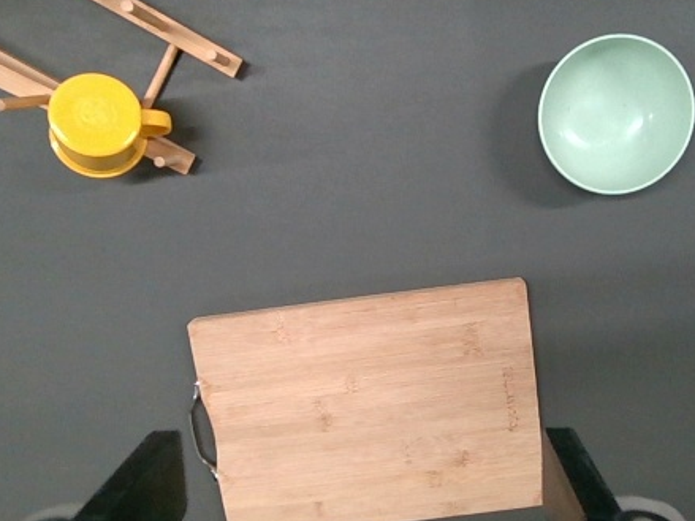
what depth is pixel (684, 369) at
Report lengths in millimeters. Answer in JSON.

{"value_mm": 593}

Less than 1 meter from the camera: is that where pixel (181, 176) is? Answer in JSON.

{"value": true}

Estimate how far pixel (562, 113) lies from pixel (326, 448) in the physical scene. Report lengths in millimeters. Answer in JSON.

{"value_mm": 400}

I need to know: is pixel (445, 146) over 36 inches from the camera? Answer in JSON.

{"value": false}

